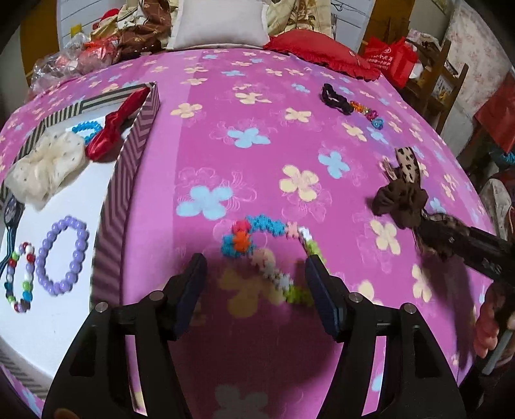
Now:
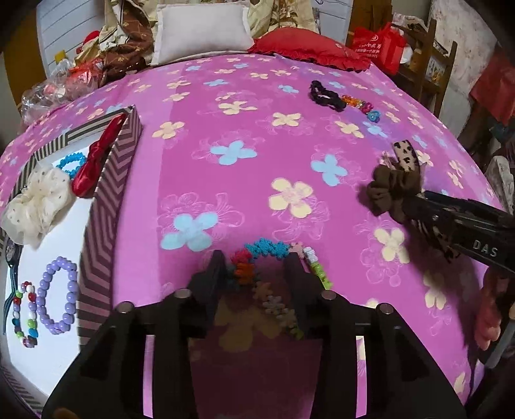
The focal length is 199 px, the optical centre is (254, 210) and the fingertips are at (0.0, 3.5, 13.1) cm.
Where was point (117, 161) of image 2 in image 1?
[139, 129]
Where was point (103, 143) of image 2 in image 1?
[122, 114]
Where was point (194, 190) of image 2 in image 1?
[211, 165]
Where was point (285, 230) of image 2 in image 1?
[292, 209]
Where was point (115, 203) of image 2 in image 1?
[134, 167]
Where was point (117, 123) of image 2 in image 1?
[137, 96]
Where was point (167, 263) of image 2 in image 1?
[181, 228]
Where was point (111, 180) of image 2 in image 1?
[134, 144]
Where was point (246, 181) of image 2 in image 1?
[259, 164]
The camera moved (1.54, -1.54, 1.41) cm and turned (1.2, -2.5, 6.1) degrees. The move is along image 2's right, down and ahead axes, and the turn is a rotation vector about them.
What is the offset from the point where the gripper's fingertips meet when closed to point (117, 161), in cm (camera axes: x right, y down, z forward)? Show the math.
In image 1: (139, 129)
Lens distortion: too large to triangulate
Depth ≈ 14.3 cm
Right of the camera ≈ -12.3 cm
Down from the camera ≈ -4.4 cm
Offset = (right, down, depth) − fingertips = (-12.3, -4.4, 14.3) − (0.0, 3.5, 13.1) = (-12.3, -7.9, 1.2) cm
Between the fingers? no
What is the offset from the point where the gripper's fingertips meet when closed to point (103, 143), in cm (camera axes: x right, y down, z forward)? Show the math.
In image 1: (122, 114)
Lens distortion: too large to triangulate
Depth ≈ 16.4 cm
Right of the camera ≈ -16.8 cm
Down from the camera ≈ -7.4 cm
Offset = (right, down, depth) − fingertips = (-16.8, -7.4, 16.4) − (0.0, 3.5, 13.1) = (-16.8, -10.9, 3.3) cm
Between the fingers? no
